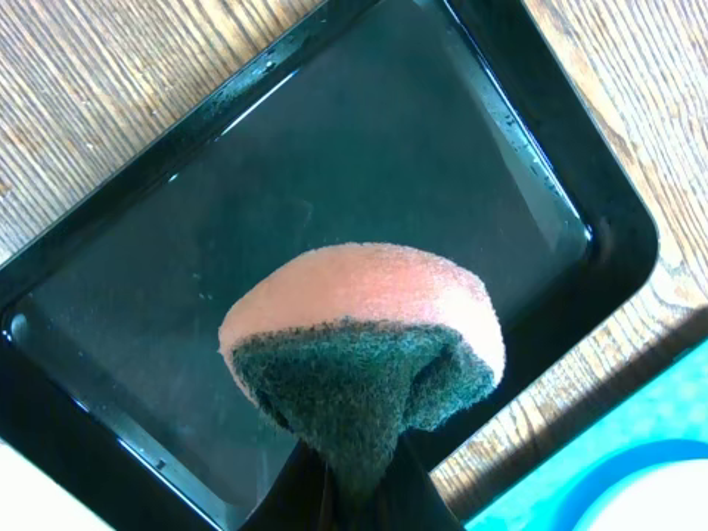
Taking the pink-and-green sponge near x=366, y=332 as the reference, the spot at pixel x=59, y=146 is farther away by 5.3 in.
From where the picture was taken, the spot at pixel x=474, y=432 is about 8.8 in away.
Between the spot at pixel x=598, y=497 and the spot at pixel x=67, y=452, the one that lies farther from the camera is the spot at pixel x=598, y=497.
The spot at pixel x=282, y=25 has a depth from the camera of 8.6 in.
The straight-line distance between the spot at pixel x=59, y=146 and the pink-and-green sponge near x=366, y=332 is 7.8 in.
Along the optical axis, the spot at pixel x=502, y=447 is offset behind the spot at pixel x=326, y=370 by 7.9 in.
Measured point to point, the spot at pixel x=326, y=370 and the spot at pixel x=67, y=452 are 7.1 in apart.
